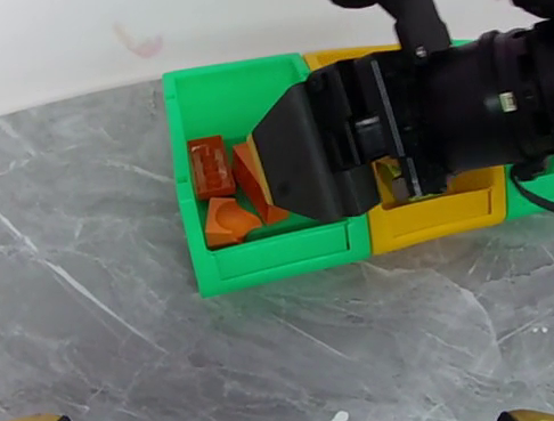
- How far does the camera sit from pixel (x=189, y=138)? (in inches) No need to be exact.
= 17
- If I'm looking through this camera, how far away is pixel (x=336, y=17)? (in inches) No need to be exact.
= 21
- Depth of pixel (x=130, y=391) from the viewer? (in inches) No need to be exact.
= 11
